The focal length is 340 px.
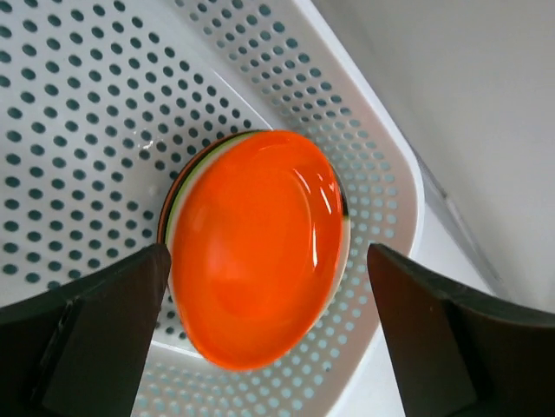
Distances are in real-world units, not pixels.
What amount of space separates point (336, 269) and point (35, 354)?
0.213m

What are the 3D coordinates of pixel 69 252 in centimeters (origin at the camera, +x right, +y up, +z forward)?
(-12.6, -2.3, 20.2)

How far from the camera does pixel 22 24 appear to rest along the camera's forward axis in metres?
0.173

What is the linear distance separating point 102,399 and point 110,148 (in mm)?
154

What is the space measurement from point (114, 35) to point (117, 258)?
0.135 meters

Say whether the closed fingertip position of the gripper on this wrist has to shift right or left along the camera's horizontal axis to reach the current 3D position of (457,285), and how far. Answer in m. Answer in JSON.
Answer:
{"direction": "right", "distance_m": 0.056}

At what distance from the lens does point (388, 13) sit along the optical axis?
26.3 centimetres

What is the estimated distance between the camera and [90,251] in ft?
0.684

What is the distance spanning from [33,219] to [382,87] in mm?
314

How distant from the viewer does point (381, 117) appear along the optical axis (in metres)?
0.221

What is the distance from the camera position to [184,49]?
220 mm

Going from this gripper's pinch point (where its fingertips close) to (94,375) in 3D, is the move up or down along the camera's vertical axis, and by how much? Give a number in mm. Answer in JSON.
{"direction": "down", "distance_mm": 27}

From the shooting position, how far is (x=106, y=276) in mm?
104

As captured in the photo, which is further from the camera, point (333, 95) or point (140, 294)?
point (333, 95)

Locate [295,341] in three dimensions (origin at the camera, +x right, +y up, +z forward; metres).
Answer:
(0.011, -0.093, 0.246)

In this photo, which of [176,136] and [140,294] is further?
[176,136]

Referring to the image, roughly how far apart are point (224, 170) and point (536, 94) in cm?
24.0

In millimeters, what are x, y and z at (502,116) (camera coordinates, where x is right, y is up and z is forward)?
(191, 83, 288)

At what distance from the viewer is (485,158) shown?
34.8cm

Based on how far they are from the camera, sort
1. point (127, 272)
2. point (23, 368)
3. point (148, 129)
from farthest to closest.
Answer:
point (148, 129) → point (127, 272) → point (23, 368)

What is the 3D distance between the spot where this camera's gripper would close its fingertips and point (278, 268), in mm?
95

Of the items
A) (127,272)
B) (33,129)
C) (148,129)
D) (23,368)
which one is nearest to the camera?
(23,368)

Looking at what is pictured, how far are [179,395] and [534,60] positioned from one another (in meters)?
0.328

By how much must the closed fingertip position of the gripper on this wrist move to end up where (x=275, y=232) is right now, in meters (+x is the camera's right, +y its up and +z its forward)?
(0.003, 0.003, 0.087)

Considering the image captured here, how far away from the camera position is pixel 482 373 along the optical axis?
0.066 m

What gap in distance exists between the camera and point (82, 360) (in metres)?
0.085

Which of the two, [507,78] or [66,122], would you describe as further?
[507,78]
